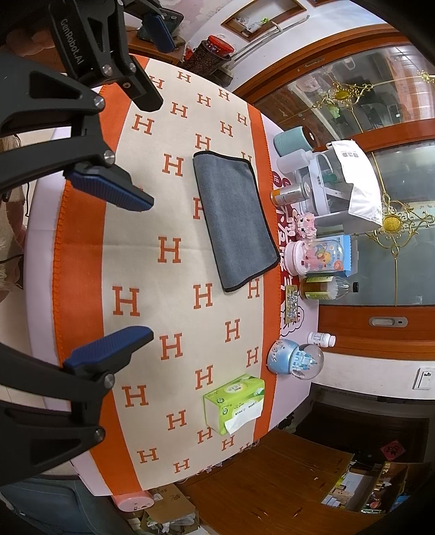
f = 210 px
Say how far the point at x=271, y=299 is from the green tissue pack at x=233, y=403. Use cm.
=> A string stretched from the point at x=271, y=299 to the green tissue pack at x=233, y=403 would measure 28.6 centimeters.
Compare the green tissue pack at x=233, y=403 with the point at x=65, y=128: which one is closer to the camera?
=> Looking at the green tissue pack at x=233, y=403 and the point at x=65, y=128, what sits nearer the lens is the point at x=65, y=128.
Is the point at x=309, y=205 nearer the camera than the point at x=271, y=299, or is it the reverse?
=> The nearer to the camera, of the point at x=309, y=205 and the point at x=271, y=299, is the point at x=271, y=299.
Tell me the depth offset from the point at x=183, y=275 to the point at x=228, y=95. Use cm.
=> Measured from the camera, the point at x=228, y=95 sits behind the point at x=183, y=275 by 11.7 centimeters.
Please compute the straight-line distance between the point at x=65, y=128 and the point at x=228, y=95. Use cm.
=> From the point at x=65, y=128 to the point at x=228, y=95 it is 52.1 centimeters.
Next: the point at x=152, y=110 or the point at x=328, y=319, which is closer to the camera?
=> In the depth comparison of the point at x=152, y=110 and the point at x=328, y=319, the closer one is the point at x=152, y=110.
